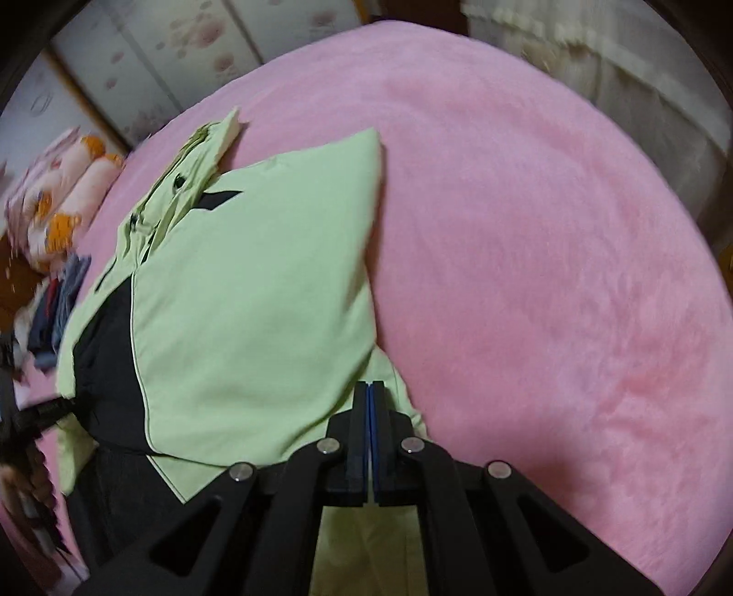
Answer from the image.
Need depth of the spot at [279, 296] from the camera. 150 millimetres
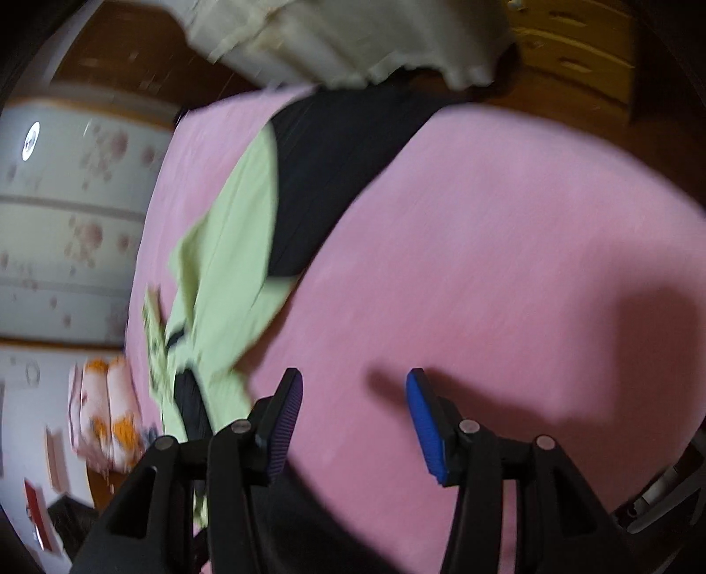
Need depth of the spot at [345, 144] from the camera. 177 millimetres
